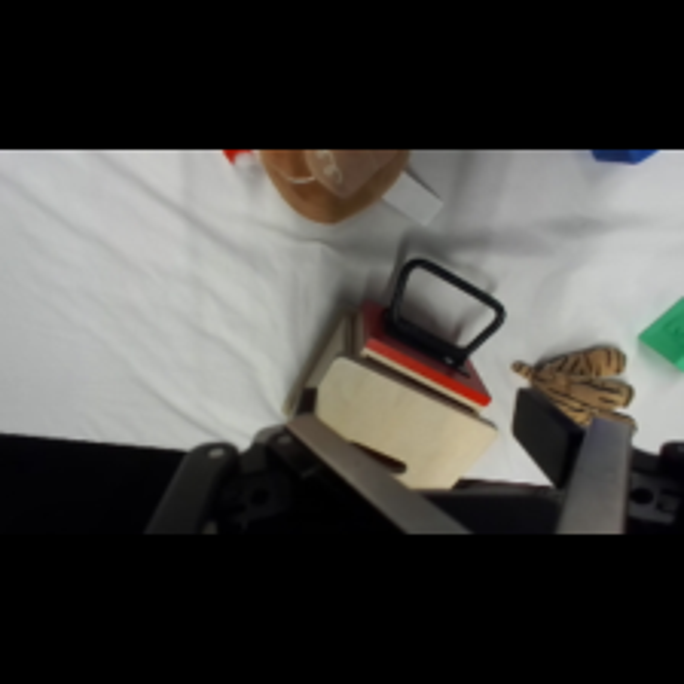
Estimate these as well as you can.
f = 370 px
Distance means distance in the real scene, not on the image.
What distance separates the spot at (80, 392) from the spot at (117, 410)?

Roughly 46 millimetres

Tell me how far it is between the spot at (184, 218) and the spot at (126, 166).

Roughly 62 millimetres

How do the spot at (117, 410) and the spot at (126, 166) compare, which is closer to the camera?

The spot at (126, 166)

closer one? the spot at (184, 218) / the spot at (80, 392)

The spot at (184, 218)

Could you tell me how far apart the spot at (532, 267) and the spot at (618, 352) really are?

Roughly 133 millimetres

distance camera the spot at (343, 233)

Roughly 347 millimetres

